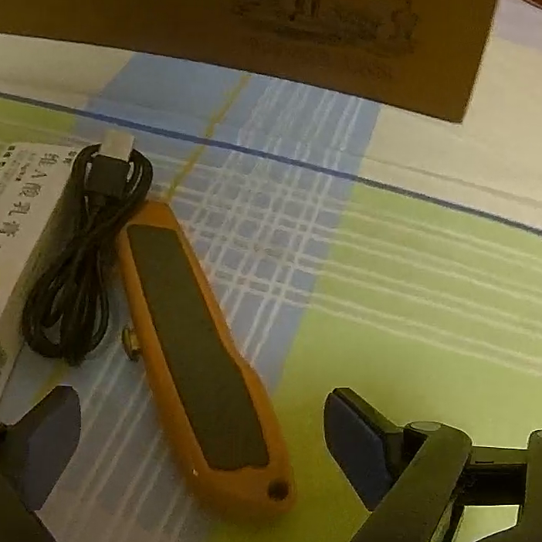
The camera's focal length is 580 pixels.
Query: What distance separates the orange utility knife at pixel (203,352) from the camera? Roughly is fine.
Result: 0.19 m.
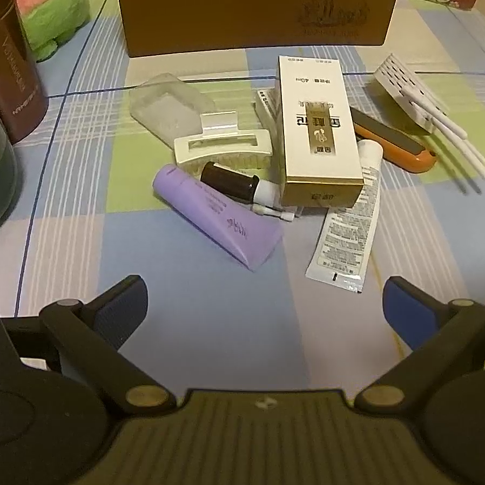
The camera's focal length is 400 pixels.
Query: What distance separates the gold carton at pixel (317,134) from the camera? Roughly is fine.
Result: 0.31 m.
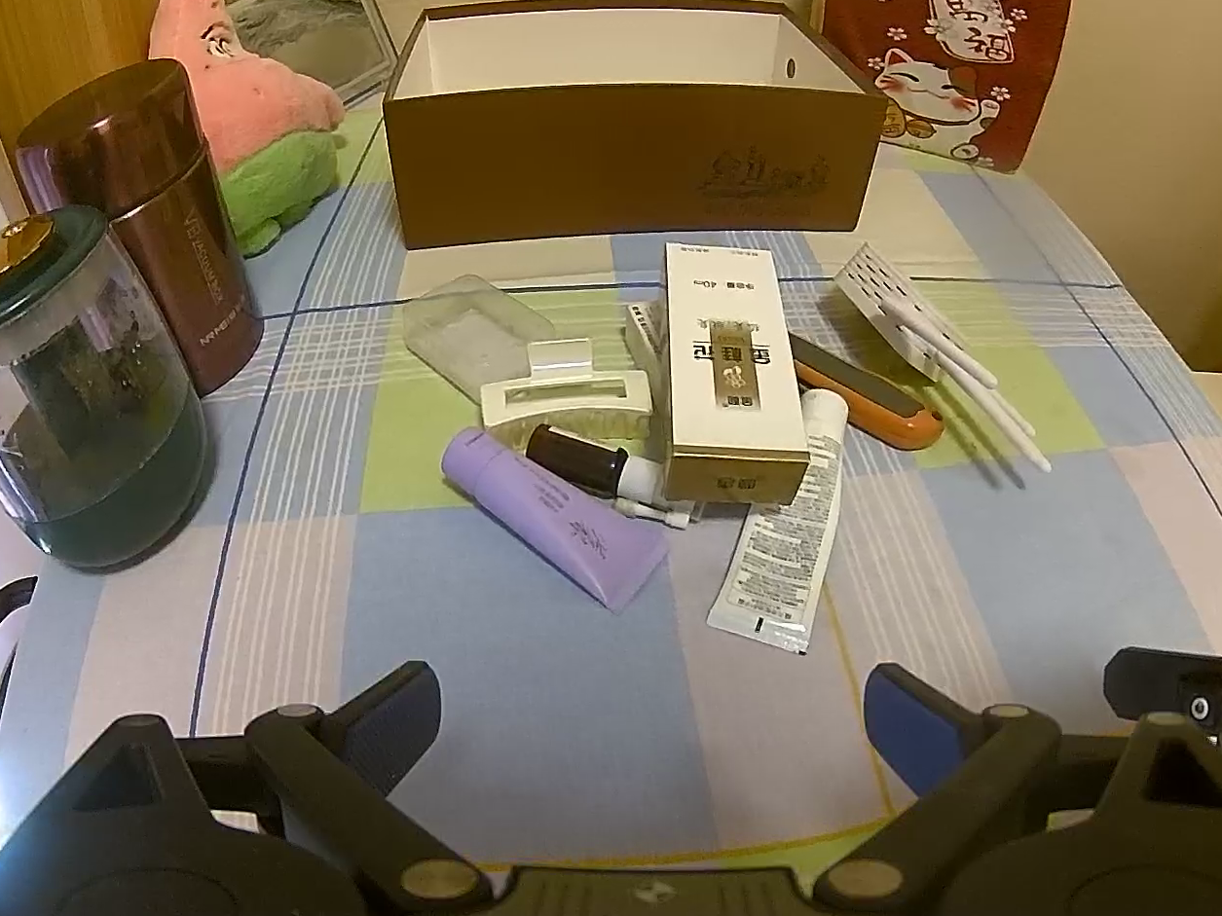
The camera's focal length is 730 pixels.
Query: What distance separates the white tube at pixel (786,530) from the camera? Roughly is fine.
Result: 0.33 m.
